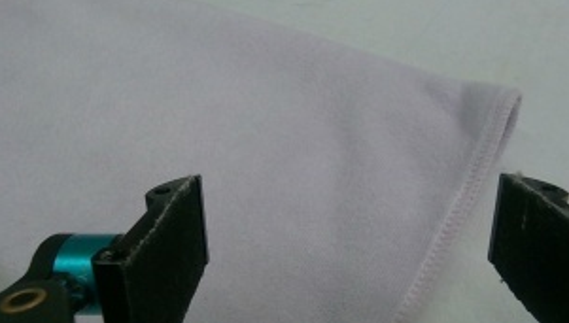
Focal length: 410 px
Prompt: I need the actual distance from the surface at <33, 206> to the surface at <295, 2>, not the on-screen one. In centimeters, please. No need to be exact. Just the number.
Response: 21

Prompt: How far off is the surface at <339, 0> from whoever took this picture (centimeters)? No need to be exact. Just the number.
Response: 30

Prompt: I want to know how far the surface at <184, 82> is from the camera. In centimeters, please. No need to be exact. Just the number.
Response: 25

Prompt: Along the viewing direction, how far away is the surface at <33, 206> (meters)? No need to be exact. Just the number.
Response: 0.19

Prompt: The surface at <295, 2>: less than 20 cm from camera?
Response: Nope.

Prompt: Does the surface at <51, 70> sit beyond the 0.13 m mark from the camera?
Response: Yep.

